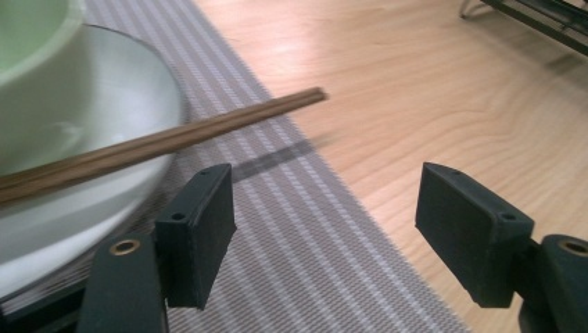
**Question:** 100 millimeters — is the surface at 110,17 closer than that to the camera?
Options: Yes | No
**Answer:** No

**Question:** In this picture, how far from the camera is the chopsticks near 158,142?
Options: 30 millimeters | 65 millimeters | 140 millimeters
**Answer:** 140 millimeters

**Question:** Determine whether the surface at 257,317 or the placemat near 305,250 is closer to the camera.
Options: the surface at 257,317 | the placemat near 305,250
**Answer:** the surface at 257,317

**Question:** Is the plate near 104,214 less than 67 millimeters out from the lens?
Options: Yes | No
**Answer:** No

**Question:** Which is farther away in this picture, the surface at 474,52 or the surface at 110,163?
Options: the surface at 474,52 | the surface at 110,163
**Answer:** the surface at 474,52

